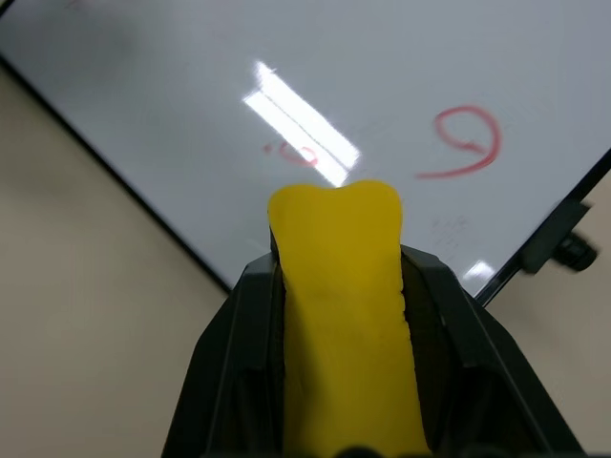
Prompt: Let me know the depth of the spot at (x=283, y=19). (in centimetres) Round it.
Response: 17

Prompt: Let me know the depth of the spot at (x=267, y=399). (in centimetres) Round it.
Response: 6

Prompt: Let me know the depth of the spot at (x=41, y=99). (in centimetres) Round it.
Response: 19

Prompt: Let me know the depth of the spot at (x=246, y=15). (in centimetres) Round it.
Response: 17

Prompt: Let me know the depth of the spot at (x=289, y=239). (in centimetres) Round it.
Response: 9

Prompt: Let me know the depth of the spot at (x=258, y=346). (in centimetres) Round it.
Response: 6

